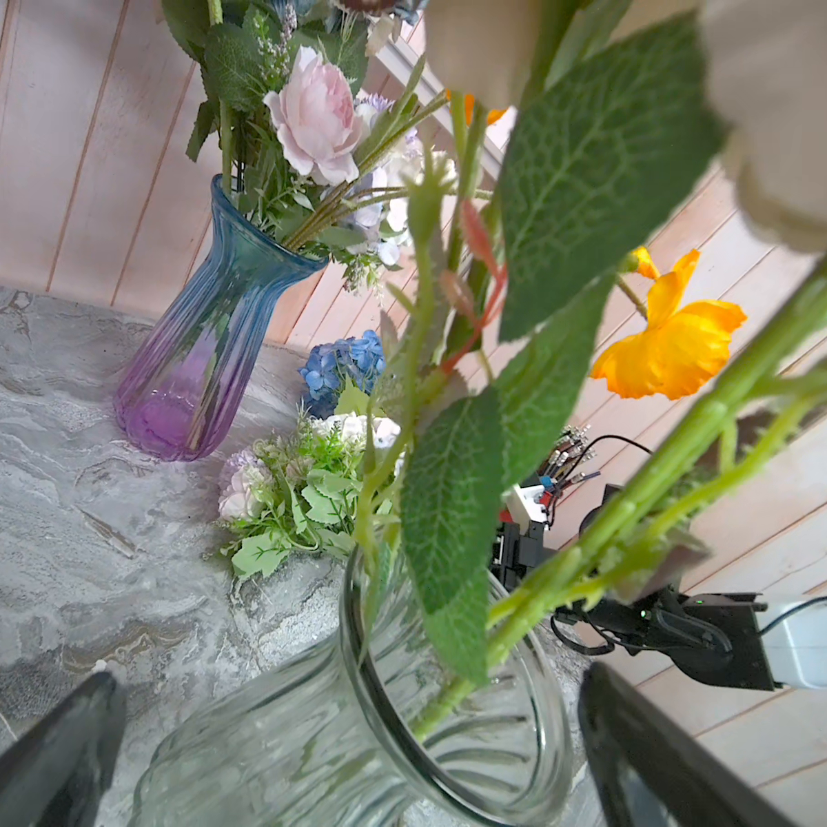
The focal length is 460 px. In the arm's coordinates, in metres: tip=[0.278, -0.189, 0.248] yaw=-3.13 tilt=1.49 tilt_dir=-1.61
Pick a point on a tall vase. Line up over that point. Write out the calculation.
Tall vase: pixel (189, 374)
Spot straight below the gripper: (350, 686)
Gap right in the picture: about -0.068 m
Gap up in the picture: about 0.287 m
Picture right, in the arm's axes = (cos(yaw), sin(yaw)) = (cos(-3.13), sin(-3.13)) = (-1.000, -0.012)
Picture up, in the arm's axes = (-sin(yaw), cos(yaw)) = (0.012, -1.000)
Move = gap right * picture right + gap up * picture up = -0.068 * (-1.000, -0.012) + 0.287 * (0.012, -1.000) = (0.071, -0.286) m
Target = tip + move = (0.278, -0.189) + (0.071, -0.286) = (0.349, -0.475) m
Length of the move = sqrt(0.071^2 + (-0.286)^2) = 0.295 m
Already lined up (within 0.02 m)? 0.295 >= 0.02, so no
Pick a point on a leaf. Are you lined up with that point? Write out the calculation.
Leaf: pixel (616, 142)
Spot straight below the gripper: (350, 686)
Gap right in the picture: about -0.019 m, ignoring height (the point only appears right of the landing spot because of the viewpoint)
Gap up in the picture: about 0.017 m
Picture right, in the arm's axes = (cos(yaw), sin(yaw)) = (cos(-3.13), sin(-3.13)) = (-1.000, -0.012)
Picture up, in the arm's axes = (-sin(yaw), cos(yaw)) = (0.012, -1.000)
Move = gap right * picture right + gap up * picture up = -0.019 * (-1.000, -0.012) + 0.017 * (0.012, -1.000) = (0.019, -0.017) m
Target = tip + move = (0.278, -0.189) + (0.019, -0.017) = (0.297, -0.206) m
Length of the move = sqrt(0.019^2 + (-0.017)^2) = 0.025 m
Lined up (within 0.02 m)? 0.025 >= 0.02, so no
